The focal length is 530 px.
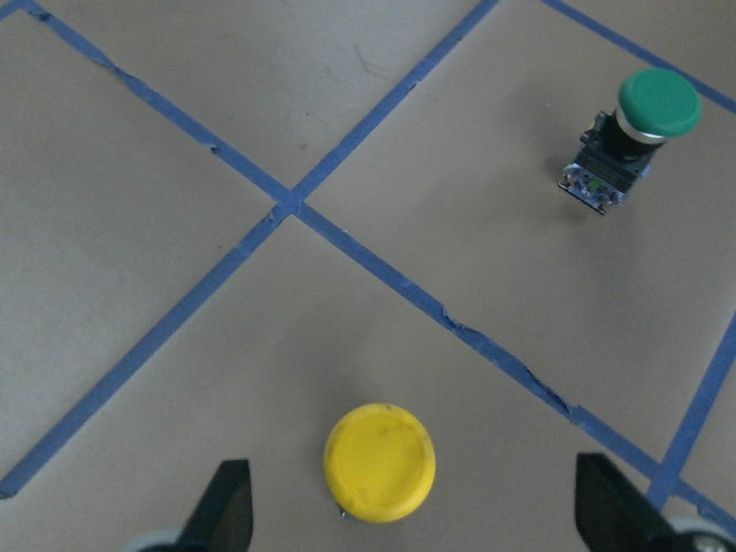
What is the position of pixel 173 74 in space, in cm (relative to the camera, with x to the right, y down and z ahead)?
(-12.3, -12.6, 33.3)

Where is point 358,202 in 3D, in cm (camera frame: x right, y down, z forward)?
(-0.7, -4.2, 30.5)

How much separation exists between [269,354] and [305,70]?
0.183 meters

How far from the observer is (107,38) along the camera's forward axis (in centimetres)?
34.2

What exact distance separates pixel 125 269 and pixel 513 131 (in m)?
0.238

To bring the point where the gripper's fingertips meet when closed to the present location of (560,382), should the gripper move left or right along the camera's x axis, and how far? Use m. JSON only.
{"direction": "right", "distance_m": 0.085}

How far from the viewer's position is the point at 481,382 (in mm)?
270

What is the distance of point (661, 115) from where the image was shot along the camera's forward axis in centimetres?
24.2

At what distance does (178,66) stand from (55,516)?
0.260 metres

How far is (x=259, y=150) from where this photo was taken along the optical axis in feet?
1.034

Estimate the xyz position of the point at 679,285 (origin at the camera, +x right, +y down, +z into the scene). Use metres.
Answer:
(0.170, 0.005, 0.294)

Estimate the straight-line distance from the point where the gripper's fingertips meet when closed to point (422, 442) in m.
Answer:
0.024

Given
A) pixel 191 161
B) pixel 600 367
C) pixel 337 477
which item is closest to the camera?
pixel 337 477

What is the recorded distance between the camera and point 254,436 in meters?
0.255

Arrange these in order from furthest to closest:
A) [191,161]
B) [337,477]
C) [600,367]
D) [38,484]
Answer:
[191,161] → [600,367] → [38,484] → [337,477]

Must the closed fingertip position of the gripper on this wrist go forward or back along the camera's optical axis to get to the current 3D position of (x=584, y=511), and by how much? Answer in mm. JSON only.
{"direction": "back", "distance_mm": 21}

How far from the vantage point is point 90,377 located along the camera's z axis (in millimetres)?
262

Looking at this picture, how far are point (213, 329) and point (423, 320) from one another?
109 millimetres

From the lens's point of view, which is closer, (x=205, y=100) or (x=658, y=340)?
(x=658, y=340)

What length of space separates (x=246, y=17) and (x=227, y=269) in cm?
18.0

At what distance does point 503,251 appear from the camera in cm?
29.8

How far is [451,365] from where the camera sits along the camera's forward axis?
0.272 m

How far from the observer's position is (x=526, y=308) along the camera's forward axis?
0.286 meters

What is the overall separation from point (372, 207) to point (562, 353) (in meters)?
0.130

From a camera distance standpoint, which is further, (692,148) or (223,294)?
(692,148)

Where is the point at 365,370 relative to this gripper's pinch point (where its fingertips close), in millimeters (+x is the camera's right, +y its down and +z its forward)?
(-14, -10, 109)

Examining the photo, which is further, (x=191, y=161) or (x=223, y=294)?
(x=191, y=161)
